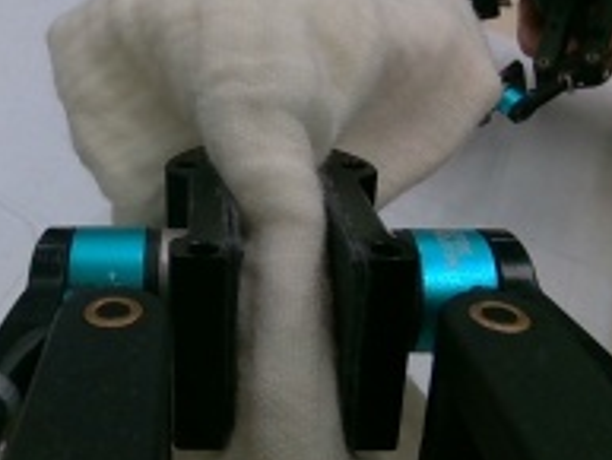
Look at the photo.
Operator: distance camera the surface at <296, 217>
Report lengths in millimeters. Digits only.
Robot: 93
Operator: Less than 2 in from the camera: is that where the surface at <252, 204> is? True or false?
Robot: false
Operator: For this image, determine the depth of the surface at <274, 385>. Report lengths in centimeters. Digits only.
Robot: 9
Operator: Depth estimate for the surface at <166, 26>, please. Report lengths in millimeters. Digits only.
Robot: 112
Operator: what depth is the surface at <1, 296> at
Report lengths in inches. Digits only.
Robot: 12
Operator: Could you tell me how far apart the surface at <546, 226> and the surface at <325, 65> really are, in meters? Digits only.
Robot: 0.34
